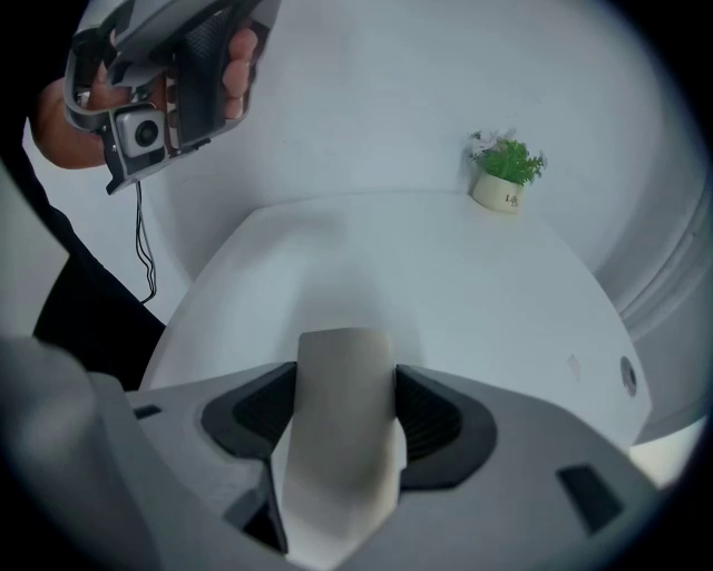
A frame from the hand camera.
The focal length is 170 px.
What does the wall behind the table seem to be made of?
Smooth painted plaster
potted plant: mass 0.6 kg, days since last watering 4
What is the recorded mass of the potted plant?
0.6 kg
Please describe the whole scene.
A gripper with black pads is holding a pale object above a white table. A small potted plant with green leaves sits at the far side of the table, near a plain white wall. At the upper left, a person in dark clothing holds another grey device with a camera on it.
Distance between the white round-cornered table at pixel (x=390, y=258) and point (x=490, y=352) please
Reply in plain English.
Approximately 18.7 cm.
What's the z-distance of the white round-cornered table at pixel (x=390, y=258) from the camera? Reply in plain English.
It's about 25.8 cm away.
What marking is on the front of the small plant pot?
Dark lettering
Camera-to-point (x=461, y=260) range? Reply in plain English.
Somewhere near 24.1 cm.
